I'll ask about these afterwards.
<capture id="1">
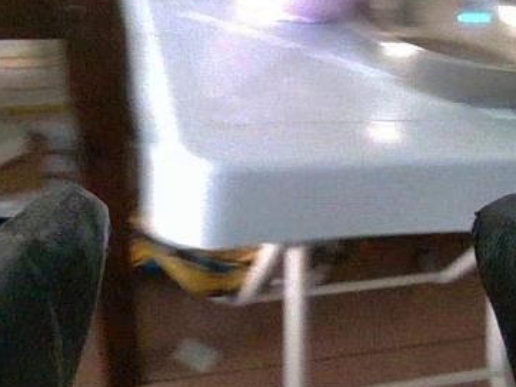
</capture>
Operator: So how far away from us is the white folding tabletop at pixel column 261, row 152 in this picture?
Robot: 22.8 cm
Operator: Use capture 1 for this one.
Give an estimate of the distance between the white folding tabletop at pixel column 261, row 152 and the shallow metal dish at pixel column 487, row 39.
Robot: 21.5 cm
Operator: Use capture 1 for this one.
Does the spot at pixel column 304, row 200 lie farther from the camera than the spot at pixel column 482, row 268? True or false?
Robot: True
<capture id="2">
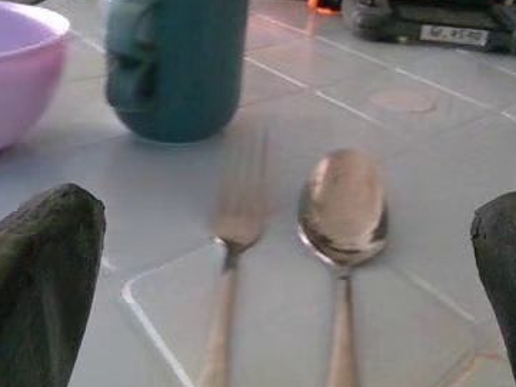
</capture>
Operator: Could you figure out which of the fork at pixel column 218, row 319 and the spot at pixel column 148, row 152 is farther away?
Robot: The spot at pixel column 148, row 152
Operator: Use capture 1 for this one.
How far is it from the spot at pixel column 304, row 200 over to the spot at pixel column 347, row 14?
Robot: 19.0 cm
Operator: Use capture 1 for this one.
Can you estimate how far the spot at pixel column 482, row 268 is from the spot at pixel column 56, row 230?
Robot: 7.0 cm
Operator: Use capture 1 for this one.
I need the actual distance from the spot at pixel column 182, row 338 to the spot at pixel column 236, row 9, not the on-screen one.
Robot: 78.6 cm
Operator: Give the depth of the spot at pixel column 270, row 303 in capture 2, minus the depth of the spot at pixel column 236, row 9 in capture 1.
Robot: -17.9 cm
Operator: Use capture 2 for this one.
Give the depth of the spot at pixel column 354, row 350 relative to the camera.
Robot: 19.5 cm
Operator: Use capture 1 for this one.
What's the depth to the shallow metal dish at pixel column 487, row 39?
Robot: 36.5 cm
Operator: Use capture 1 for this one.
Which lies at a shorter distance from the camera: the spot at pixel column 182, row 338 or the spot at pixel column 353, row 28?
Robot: The spot at pixel column 353, row 28
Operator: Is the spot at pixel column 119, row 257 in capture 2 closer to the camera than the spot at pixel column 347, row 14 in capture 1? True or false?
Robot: True
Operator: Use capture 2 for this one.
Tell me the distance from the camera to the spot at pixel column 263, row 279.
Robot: 22.3 cm
